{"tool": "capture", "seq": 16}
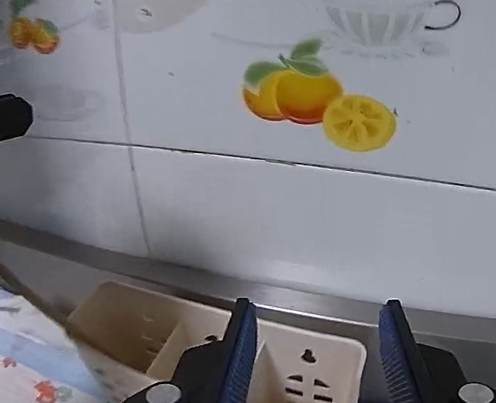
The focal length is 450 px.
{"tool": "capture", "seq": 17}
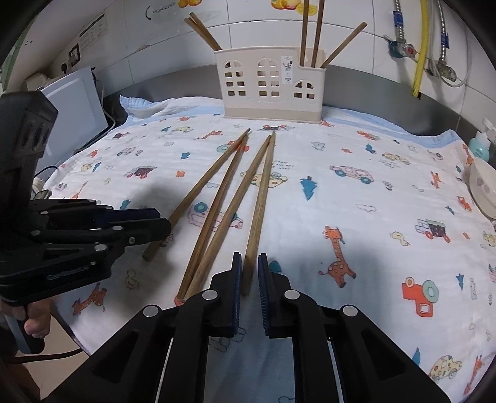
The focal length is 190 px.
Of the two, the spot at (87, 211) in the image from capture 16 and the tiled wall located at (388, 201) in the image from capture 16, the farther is the spot at (87, 211) in the image from capture 16.
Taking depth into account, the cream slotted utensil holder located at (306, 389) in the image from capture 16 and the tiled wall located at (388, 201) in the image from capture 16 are 6 inches apart.
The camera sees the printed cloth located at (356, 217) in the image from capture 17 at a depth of 6 inches.
